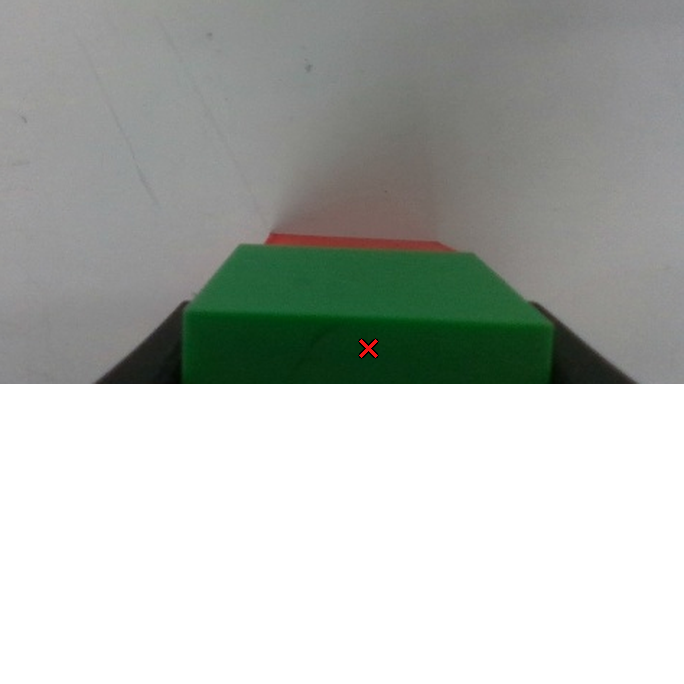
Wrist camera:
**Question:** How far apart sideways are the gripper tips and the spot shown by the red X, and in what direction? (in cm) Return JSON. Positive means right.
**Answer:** {"right_cm": 0.1}

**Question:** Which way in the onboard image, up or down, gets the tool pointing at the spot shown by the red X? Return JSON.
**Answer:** {"estimate": "up"}

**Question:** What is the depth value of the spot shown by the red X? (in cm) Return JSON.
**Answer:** {"estimate_cm": 9.3}

